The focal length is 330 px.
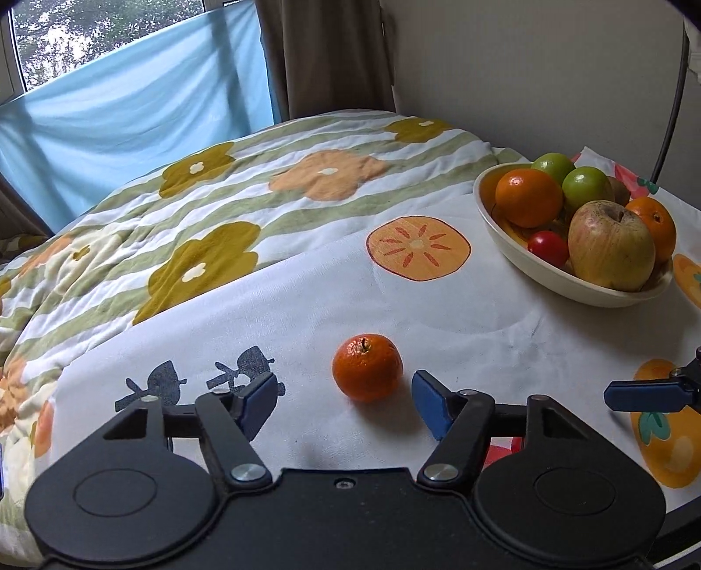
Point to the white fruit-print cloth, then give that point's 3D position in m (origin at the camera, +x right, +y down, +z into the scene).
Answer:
(438, 316), at (0.061, 0.008, 0.209)

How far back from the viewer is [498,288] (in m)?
0.218

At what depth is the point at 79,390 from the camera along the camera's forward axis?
0.628 ft

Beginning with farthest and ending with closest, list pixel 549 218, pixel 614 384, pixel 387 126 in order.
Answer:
pixel 387 126, pixel 549 218, pixel 614 384

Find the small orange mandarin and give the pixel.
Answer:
(366,367)

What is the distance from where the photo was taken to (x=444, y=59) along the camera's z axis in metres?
0.911

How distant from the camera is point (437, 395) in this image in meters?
0.109

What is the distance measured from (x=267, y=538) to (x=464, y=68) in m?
1.263

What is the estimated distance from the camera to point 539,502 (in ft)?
0.151

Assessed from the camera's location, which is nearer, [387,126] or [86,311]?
[86,311]

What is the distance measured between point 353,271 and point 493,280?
0.107 m

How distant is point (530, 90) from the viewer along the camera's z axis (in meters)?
0.707

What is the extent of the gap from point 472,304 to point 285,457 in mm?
153

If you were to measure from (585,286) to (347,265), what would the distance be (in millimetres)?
175

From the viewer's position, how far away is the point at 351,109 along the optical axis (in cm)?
116.6

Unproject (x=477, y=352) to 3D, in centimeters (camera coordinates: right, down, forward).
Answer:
(8.1, 2.9, 18.6)

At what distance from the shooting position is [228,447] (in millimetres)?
71

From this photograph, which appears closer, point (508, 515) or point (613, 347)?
point (508, 515)

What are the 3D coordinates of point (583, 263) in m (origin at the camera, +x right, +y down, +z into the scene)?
(0.161, -0.027, 0.176)
